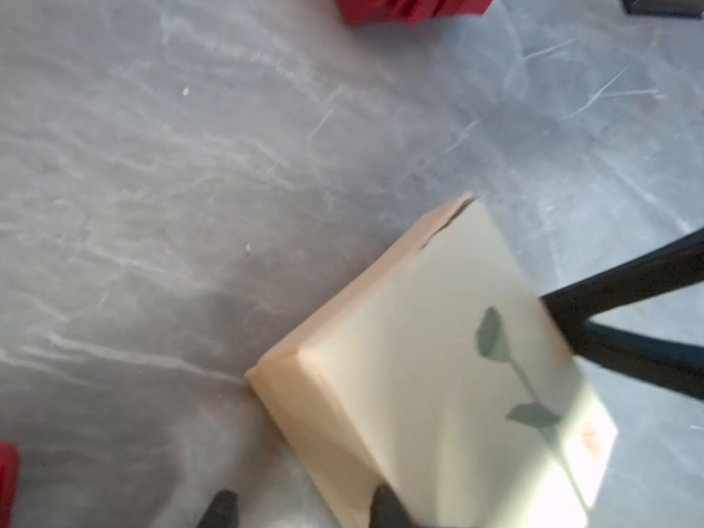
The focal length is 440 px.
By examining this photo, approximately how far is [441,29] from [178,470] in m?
0.21

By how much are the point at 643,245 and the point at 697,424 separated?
9.6cm

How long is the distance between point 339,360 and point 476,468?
0.04 m

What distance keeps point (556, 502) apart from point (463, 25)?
0.21m

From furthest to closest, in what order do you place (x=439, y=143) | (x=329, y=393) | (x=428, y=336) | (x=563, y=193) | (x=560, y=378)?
(x=563, y=193)
(x=439, y=143)
(x=560, y=378)
(x=428, y=336)
(x=329, y=393)

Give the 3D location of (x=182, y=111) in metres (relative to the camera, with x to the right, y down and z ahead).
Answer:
(-0.055, -0.046, 0.136)

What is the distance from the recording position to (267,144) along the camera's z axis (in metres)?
0.15

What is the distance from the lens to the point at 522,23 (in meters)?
0.27

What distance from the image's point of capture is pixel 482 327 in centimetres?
12.8

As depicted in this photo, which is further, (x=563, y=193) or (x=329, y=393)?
(x=563, y=193)

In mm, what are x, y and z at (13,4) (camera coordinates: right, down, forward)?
(-97, -70, 116)

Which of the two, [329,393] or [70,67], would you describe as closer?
[329,393]

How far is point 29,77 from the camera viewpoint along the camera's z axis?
0.11m

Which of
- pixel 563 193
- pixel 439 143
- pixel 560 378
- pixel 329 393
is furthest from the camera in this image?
pixel 563 193

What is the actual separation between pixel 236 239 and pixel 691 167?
0.36 metres

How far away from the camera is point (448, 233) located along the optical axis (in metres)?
0.13

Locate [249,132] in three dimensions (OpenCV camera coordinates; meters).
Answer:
(-0.036, -0.042, 0.148)

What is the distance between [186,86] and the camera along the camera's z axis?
13.9 cm

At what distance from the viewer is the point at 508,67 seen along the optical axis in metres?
0.25

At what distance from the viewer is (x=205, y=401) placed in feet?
0.39

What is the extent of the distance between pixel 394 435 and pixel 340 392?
0.02m

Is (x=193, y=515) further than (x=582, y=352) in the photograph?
No

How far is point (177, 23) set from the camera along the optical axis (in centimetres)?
14.3
